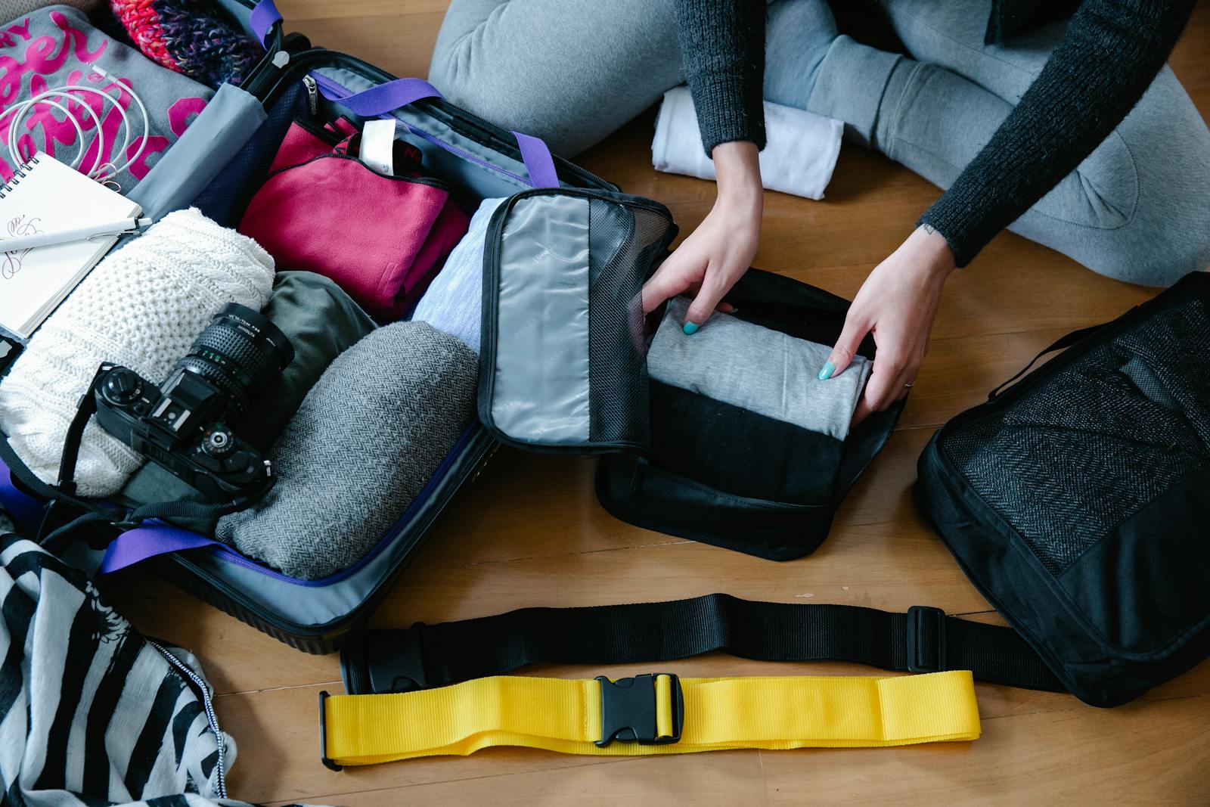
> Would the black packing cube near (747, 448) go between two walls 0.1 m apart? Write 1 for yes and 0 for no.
0
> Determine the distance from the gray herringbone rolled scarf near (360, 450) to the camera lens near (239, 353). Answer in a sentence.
The 3D distance between the gray herringbone rolled scarf near (360, 450) and the camera lens near (239, 353) comes to 0.109 m.
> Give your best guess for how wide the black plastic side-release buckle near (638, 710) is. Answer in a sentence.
In reality, the black plastic side-release buckle near (638, 710) is 0.062 m wide.
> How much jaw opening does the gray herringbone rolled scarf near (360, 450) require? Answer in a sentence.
To grasp the gray herringbone rolled scarf near (360, 450), the gripper must open about 0.106 m.
